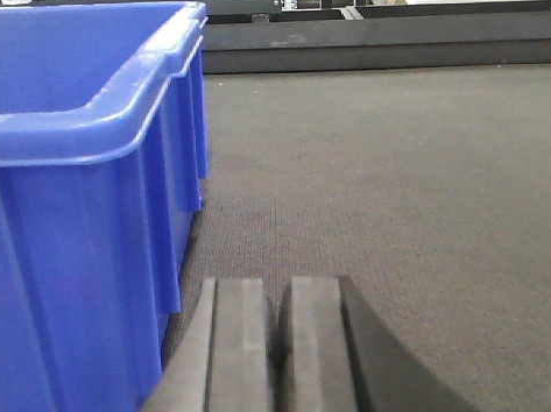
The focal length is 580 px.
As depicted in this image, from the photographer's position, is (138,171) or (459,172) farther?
(459,172)

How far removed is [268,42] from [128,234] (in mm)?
753

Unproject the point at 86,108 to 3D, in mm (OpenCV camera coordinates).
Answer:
(-69, -36, 208)

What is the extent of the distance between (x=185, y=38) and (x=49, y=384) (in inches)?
7.89

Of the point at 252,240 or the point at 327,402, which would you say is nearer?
the point at 327,402

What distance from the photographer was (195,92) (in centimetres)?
46.5

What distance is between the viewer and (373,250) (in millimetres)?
442

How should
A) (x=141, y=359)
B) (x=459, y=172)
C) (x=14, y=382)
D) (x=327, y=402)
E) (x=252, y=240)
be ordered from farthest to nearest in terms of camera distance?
1. (x=459, y=172)
2. (x=252, y=240)
3. (x=141, y=359)
4. (x=14, y=382)
5. (x=327, y=402)

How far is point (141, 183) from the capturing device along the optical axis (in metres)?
0.245

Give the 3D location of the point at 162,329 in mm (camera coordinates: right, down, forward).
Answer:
(-64, 70, 334)

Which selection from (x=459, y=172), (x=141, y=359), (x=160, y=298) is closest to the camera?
(x=141, y=359)

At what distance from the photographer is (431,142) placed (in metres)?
0.645

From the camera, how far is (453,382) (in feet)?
1.031

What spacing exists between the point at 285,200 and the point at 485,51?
1.962 ft

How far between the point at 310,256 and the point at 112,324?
0.705ft

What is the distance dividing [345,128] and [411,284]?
0.336 m

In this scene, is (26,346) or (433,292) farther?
(433,292)

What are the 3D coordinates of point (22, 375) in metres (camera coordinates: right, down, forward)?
(-0.107, 0.071, 0.250)

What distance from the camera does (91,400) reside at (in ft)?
0.858

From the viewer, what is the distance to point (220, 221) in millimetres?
495

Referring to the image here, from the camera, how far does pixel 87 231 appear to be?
221mm

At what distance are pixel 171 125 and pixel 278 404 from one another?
0.931ft

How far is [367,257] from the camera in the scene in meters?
0.434
